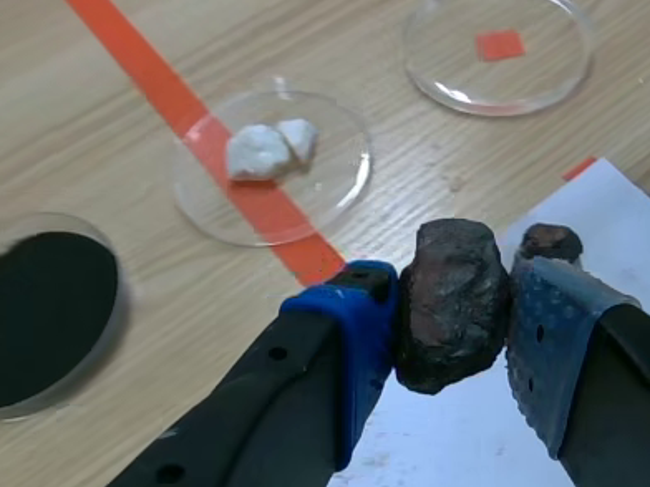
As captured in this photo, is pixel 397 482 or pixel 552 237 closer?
pixel 397 482

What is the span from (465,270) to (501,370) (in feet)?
0.391

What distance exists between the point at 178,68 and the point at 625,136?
0.222 m

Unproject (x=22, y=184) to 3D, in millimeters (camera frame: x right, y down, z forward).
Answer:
(-140, -27, 317)

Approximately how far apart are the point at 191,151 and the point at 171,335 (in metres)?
0.095

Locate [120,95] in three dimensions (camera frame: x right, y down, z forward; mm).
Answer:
(-102, -74, 342)

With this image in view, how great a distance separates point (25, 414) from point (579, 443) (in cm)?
21.4

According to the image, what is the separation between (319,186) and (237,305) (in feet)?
0.215

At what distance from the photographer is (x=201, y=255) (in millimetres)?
279

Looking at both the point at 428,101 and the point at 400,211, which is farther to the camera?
the point at 428,101

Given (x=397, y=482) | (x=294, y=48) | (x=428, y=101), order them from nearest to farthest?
(x=397, y=482)
(x=428, y=101)
(x=294, y=48)

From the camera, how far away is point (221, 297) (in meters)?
0.267

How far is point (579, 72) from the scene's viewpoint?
30.8 cm

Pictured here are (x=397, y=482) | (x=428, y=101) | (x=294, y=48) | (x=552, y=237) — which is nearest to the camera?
(x=397, y=482)

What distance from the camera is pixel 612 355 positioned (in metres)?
0.094

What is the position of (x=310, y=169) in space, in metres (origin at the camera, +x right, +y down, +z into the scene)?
(-0.006, -0.033, 0.297)

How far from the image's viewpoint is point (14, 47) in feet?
1.229

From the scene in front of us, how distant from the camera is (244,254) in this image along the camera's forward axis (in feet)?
0.908

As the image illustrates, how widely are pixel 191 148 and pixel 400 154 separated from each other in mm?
98

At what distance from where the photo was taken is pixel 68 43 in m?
0.370

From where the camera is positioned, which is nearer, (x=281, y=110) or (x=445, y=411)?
(x=445, y=411)

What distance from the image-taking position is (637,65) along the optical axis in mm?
305

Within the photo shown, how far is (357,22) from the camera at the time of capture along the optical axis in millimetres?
349
